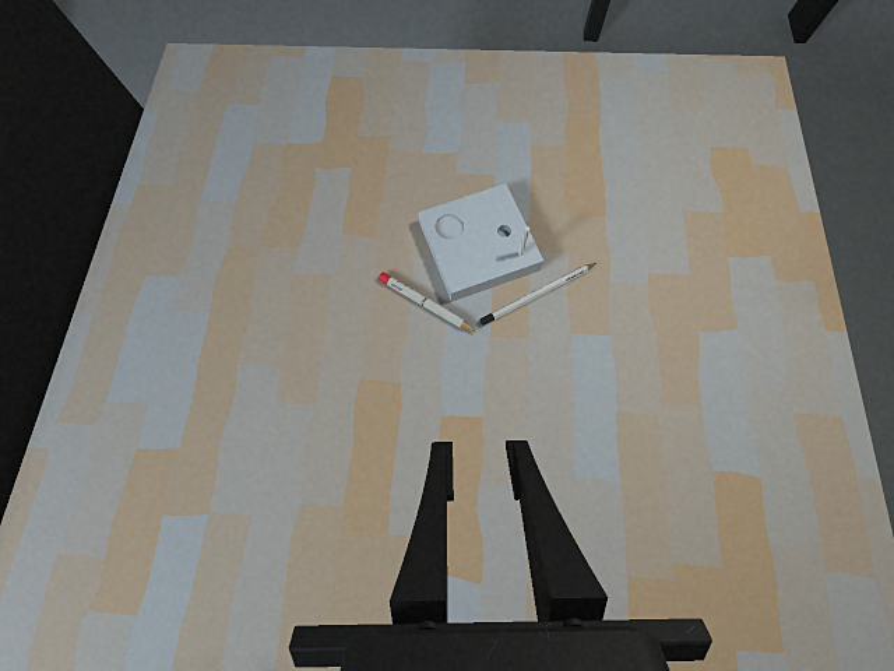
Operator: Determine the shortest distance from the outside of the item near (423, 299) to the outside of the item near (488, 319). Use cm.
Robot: About 1 centimetre.
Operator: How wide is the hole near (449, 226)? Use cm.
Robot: About 3 centimetres.
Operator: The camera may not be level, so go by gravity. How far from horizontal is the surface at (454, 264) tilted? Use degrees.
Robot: About 0°.
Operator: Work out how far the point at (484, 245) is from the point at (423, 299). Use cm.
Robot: About 8 centimetres.
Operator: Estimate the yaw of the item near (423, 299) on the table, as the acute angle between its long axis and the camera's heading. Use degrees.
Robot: About 53°.
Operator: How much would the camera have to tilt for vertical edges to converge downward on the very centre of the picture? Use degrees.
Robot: About 19°.
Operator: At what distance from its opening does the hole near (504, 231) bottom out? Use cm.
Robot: About 1 centimetre.
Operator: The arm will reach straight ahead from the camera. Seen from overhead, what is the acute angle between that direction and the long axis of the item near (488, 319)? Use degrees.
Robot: About 67°.
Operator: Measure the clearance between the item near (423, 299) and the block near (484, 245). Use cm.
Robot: About 1 centimetre.
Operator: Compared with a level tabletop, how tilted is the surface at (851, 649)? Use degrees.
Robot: About 0°.
